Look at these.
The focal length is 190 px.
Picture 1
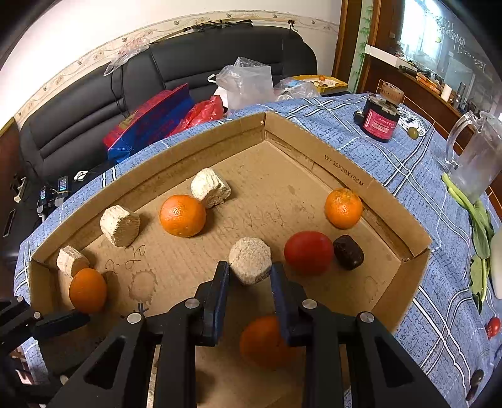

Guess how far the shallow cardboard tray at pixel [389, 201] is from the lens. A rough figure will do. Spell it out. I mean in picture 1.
one hundred nineteen millimetres
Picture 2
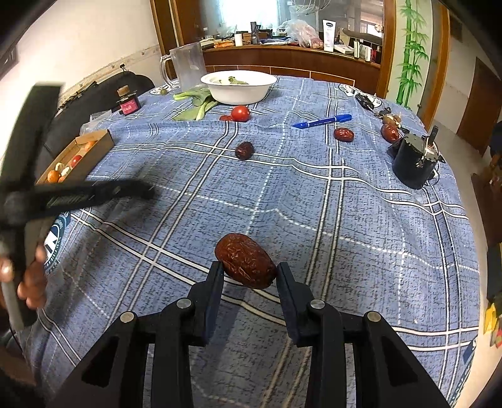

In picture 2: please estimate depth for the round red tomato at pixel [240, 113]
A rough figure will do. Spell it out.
two hundred seventy-nine millimetres
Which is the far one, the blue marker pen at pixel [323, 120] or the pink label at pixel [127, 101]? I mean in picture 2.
the pink label
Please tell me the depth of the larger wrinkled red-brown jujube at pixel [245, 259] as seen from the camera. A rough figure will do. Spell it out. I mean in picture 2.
one hundred nine millimetres
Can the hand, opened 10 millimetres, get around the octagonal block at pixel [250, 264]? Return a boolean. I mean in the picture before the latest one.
false
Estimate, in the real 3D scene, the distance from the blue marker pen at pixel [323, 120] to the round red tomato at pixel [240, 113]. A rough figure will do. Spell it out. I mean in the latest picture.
one hundred thirty-nine millimetres
